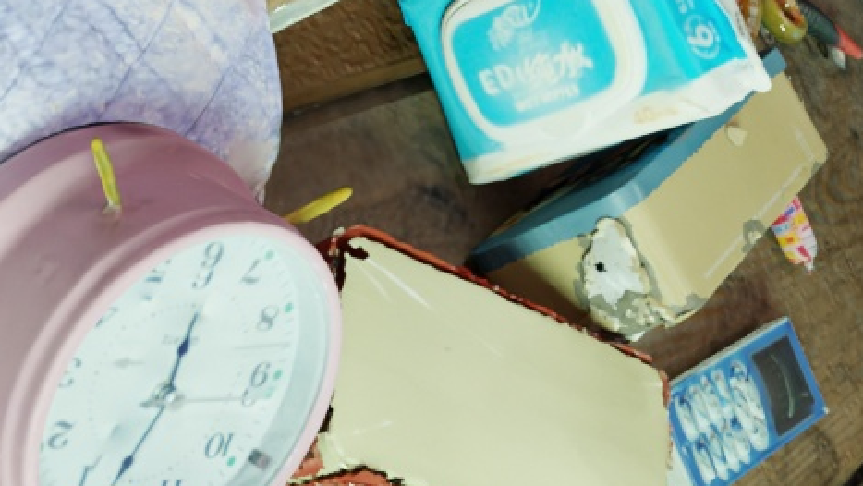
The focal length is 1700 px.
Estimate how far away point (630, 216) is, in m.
0.68
